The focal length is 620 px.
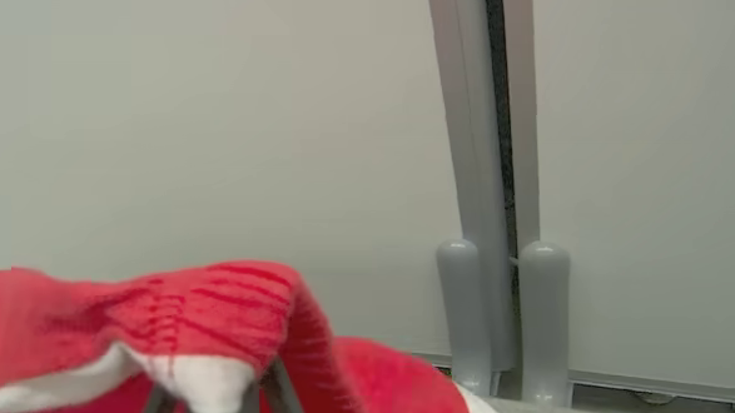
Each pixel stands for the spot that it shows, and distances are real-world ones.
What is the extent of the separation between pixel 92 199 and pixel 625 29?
1.856 feet

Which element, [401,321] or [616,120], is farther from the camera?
[401,321]

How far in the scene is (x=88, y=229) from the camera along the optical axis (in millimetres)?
744

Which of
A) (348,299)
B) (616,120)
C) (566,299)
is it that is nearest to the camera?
(616,120)

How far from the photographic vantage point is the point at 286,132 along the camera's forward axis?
56.8 cm

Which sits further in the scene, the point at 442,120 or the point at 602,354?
the point at 602,354

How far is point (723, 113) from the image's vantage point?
1.517 feet

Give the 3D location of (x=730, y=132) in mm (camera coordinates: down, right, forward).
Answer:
(-47, 230, 468)

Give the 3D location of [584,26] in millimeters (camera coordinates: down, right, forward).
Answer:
(-117, 136, 453)

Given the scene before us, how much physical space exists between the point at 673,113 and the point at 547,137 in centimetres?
7.8

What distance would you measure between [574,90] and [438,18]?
0.106 meters

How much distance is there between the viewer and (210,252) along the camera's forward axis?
0.698 metres

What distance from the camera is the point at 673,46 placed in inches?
17.59

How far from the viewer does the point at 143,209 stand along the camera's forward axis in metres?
0.691

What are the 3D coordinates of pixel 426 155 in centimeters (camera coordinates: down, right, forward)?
(-4.2, 4.5, 54.2)

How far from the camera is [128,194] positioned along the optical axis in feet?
2.241

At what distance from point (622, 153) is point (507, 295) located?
0.165 metres

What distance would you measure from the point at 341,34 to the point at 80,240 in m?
0.476

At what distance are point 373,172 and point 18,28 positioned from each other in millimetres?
387

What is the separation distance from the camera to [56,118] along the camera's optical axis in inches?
25.10

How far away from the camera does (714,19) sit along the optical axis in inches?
16.98

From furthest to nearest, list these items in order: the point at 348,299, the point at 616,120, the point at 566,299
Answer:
1. the point at 348,299
2. the point at 566,299
3. the point at 616,120
